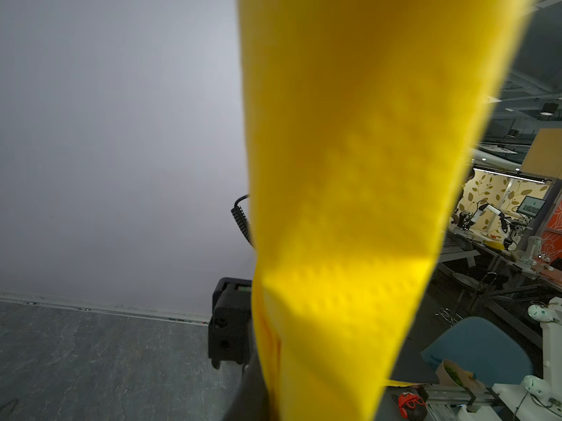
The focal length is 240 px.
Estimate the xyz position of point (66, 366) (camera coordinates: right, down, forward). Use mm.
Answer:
(-445, 304, 513)

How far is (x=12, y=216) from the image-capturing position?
61.5cm

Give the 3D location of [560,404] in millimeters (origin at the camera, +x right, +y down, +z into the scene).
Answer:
(758, 493, 617)

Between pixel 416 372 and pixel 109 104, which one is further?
pixel 416 372

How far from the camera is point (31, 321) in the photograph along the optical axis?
22.82 inches

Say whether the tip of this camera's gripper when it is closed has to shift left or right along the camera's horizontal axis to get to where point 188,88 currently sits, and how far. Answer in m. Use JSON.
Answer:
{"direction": "left", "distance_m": 0.223}

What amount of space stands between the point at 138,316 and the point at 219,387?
295 mm

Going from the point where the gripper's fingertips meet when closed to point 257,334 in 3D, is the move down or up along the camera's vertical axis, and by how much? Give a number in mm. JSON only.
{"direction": "up", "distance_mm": 17}

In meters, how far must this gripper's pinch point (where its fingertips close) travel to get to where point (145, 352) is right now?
0.645

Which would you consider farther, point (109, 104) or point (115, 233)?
point (115, 233)

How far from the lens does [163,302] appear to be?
72.9 cm

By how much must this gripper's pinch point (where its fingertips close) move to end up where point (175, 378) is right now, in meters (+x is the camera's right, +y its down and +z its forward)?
(-0.238, 0.304, 0.453)

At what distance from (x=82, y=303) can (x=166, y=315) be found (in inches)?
8.64

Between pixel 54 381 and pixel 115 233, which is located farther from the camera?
pixel 115 233

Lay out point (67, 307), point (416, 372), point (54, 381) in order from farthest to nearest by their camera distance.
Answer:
point (416, 372) → point (67, 307) → point (54, 381)

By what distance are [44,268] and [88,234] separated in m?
0.151

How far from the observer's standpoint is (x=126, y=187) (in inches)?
24.55

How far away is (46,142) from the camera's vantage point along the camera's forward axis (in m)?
0.575

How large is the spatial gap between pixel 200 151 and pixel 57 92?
1.052ft

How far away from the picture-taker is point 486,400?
69.2 centimetres

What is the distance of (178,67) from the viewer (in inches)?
22.05

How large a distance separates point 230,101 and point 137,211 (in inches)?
14.44

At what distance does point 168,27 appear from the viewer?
0.534 meters

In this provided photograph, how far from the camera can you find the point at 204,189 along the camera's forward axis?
650 millimetres

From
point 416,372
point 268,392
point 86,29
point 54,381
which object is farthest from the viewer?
point 416,372

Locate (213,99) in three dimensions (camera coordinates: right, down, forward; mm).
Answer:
(-166, -257, 588)

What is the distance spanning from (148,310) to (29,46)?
64.5 cm
